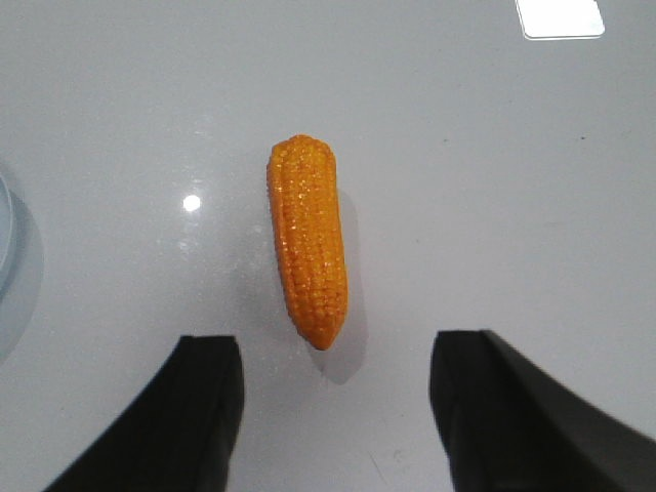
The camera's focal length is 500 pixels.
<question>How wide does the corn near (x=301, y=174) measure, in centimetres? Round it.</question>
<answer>4 centimetres</answer>
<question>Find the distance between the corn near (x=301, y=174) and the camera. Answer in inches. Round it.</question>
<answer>12 inches</answer>
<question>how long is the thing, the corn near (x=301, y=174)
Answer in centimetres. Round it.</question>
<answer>13 centimetres</answer>
